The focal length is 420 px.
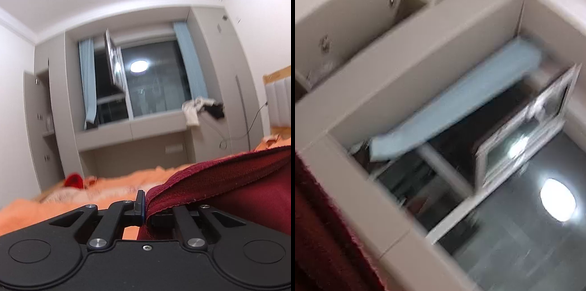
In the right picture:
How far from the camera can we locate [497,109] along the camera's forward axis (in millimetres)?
2856

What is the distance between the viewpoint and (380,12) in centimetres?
257.0

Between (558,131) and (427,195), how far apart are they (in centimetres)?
105.7

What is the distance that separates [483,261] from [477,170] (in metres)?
0.674

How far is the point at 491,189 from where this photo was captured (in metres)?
2.679

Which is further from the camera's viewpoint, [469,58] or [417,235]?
[469,58]

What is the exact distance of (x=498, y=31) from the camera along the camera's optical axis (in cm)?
267.8

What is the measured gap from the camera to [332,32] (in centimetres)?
238.3

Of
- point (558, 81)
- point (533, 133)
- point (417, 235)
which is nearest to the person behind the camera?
point (417, 235)

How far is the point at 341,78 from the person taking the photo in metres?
2.221

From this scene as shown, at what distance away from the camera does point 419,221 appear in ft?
8.686

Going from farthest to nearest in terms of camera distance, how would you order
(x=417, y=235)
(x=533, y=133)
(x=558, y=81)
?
(x=533, y=133) > (x=558, y=81) > (x=417, y=235)

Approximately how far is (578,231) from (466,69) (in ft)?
4.350

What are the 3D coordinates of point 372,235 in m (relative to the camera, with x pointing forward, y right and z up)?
(1.854, -0.314, -0.413)

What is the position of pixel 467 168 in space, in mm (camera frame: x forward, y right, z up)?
(2677, 176, -149)

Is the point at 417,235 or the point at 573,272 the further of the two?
the point at 573,272

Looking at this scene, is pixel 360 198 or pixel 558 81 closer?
pixel 360 198

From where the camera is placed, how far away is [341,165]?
6.575ft

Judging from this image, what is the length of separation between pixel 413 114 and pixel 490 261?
106.1 cm

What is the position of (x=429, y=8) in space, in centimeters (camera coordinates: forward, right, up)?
(245.1, -5.6, 84.9)

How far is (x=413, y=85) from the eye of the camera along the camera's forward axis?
2400 millimetres

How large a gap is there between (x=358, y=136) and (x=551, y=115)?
49.49 inches

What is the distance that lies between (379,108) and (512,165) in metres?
0.977
